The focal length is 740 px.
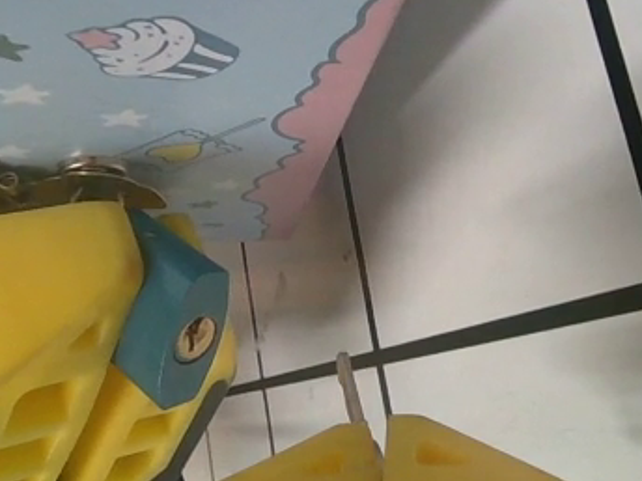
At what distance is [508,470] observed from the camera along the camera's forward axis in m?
0.076

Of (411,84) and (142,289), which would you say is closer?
(142,289)

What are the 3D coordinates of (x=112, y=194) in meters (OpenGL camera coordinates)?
(-0.036, 0.008, -0.130)

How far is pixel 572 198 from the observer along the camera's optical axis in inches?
4.79

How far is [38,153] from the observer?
11.9 cm

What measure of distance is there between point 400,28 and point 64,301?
0.098 metres

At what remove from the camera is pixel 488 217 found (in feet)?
0.474

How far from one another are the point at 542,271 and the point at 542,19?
4.5 centimetres

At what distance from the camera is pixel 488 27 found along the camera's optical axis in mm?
138

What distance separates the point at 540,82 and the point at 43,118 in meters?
0.081

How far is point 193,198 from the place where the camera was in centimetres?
14.9

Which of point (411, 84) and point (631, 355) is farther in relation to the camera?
point (411, 84)

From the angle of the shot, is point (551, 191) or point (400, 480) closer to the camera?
point (400, 480)

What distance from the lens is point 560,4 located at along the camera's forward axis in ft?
0.393

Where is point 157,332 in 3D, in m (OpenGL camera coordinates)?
(-0.025, -0.014, -0.116)

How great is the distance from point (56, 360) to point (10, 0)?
0.058 meters

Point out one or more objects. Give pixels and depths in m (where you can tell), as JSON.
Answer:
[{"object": "key", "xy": [351, 394]}, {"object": "padlock", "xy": [183, 323], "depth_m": 0.116}]

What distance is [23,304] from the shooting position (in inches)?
4.54
